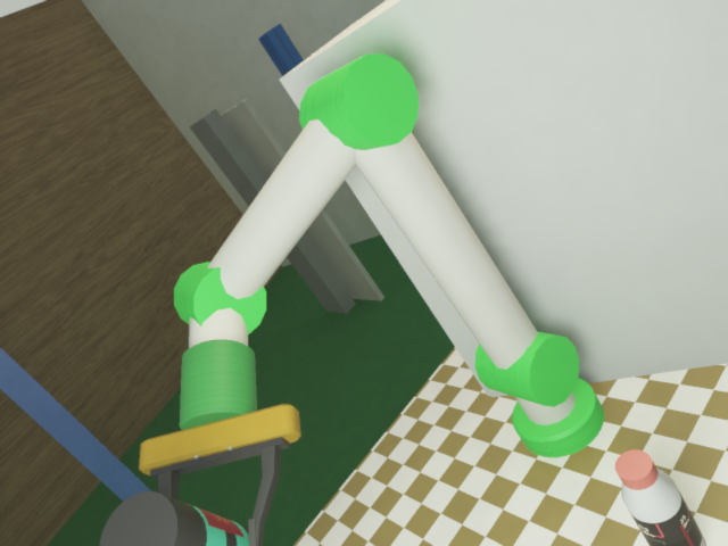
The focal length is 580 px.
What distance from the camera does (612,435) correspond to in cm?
65.5

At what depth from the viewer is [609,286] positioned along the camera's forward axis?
64.2 centimetres

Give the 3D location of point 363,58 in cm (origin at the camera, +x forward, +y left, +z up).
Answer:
(49.1, 0.0, 18.1)

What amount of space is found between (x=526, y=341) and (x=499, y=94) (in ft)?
0.844

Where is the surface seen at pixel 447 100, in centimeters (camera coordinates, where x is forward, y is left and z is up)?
(58.2, -8.3, 17.2)

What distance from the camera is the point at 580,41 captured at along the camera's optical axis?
506 mm

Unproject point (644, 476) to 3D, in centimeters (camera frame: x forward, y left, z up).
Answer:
(46.5, -22.4, -16.2)

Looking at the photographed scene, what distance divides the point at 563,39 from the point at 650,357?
15.04 inches

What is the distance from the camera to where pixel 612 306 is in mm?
656

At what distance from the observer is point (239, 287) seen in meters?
0.599

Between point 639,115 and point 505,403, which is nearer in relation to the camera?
point 639,115

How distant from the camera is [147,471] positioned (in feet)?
1.793

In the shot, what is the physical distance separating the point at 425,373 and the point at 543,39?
83.06 inches

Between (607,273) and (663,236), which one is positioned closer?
(663,236)

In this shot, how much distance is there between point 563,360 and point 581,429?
0.083m

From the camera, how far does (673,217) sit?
56.9 cm

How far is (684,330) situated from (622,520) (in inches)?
8.53

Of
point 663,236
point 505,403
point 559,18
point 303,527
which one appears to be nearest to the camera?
point 559,18

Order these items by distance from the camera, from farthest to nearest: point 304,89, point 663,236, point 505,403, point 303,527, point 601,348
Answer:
point 303,527, point 505,403, point 601,348, point 304,89, point 663,236

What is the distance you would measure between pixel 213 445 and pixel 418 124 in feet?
1.233

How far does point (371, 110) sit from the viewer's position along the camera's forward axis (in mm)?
497

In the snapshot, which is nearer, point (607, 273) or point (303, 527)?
point (607, 273)

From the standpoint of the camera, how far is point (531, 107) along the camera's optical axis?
55.5 centimetres
